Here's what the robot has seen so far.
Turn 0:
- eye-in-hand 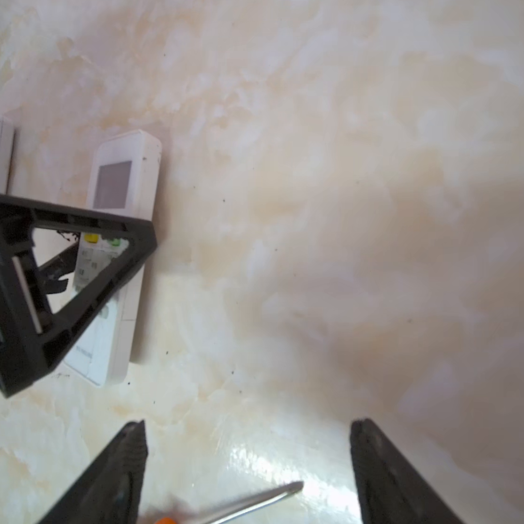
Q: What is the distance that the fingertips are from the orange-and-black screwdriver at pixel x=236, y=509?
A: about 7.4 cm
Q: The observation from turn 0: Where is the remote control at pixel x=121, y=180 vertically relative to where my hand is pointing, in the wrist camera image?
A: up: 4.5 cm
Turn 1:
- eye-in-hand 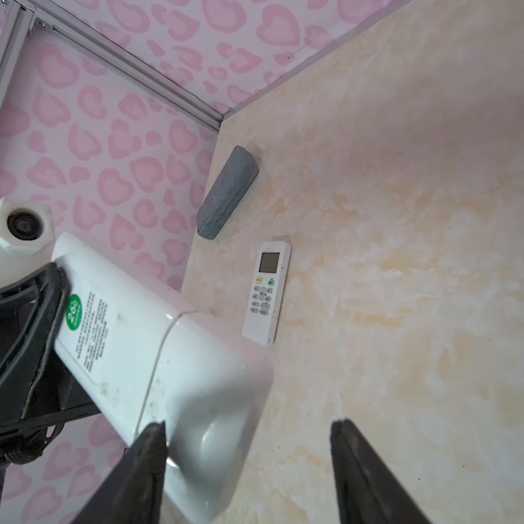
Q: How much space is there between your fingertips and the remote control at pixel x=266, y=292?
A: about 32.6 cm
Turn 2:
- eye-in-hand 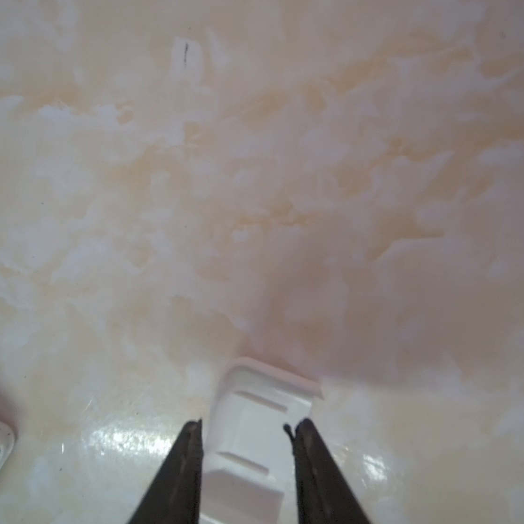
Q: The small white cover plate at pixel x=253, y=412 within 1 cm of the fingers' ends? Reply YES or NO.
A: NO
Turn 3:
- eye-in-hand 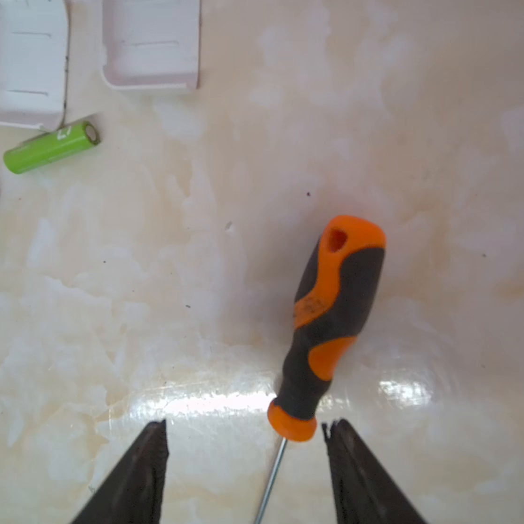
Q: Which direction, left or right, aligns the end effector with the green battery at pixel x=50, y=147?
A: left
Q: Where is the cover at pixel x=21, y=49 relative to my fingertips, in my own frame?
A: left: 9.5 cm, then up: 10.2 cm, then forward: 10.1 cm
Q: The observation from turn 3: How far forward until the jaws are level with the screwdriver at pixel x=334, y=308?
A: about 1.8 cm
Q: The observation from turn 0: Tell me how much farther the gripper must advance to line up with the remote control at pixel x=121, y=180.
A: about 11.4 cm
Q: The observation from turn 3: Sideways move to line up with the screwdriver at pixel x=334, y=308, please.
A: right: 2.9 cm
